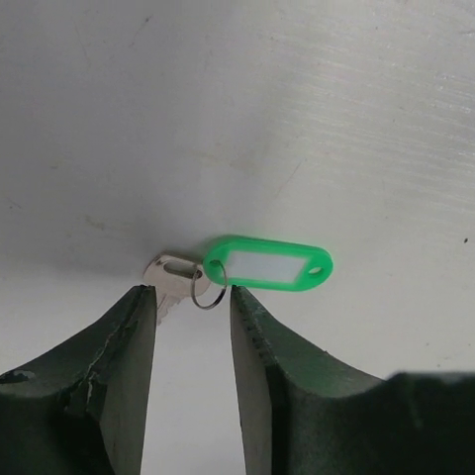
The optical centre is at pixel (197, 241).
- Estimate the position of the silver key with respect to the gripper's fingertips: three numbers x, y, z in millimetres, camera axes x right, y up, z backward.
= -9, 7, -11
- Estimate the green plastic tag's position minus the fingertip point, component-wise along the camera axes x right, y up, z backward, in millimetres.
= 28, 10, -10
